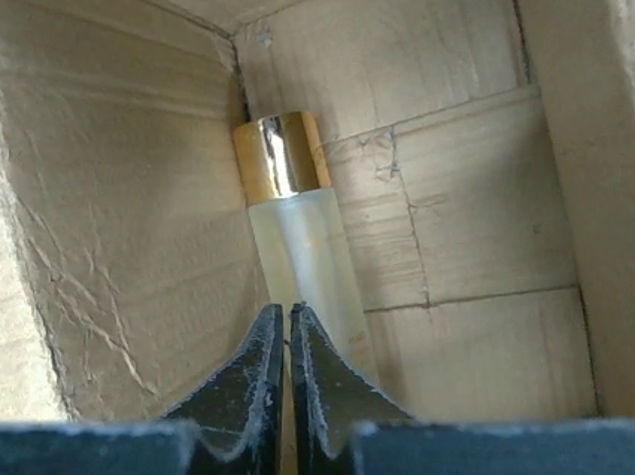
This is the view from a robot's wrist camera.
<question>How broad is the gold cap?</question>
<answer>About 0.041 meters.</answer>
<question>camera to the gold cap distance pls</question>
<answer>It's about 0.273 meters away.</answer>
